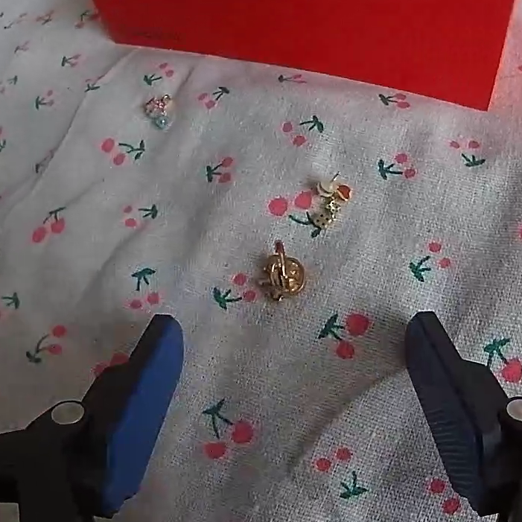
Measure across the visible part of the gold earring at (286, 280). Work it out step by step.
Real size: about 1.4 cm
Edges: (266, 259), (298, 293)
Size in pixels = sqrt((298 - 266)^2 + (293 - 259)^2) = 47 px
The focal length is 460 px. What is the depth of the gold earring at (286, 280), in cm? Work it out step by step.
Distance = focal length * real size / size in pixels = 460 * 1.4 / 47 = 13.7 cm
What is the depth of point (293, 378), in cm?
11.5
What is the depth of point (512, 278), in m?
0.118
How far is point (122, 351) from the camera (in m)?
0.125
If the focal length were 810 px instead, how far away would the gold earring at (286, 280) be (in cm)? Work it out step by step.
Distance = focal length * real size / size in pixels = 810 * 1.4 / 47 = 24.1 cm
